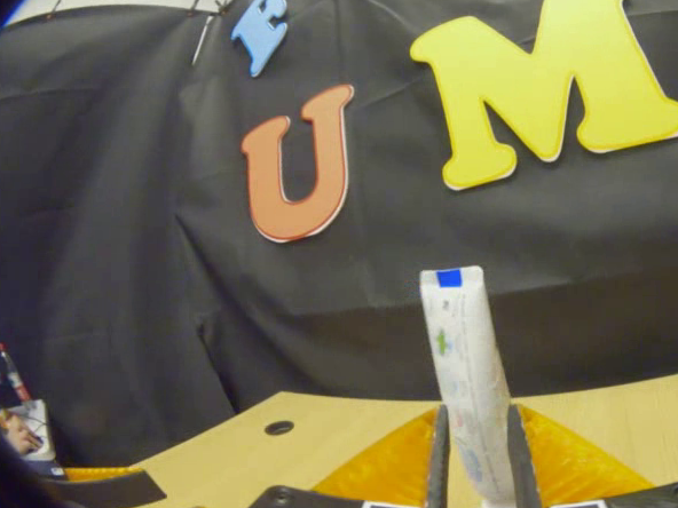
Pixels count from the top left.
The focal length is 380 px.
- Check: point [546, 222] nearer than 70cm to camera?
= Yes
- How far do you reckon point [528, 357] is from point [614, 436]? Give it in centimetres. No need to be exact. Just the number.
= 20
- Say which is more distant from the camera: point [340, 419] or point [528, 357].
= point [340, 419]
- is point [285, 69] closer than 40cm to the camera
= No
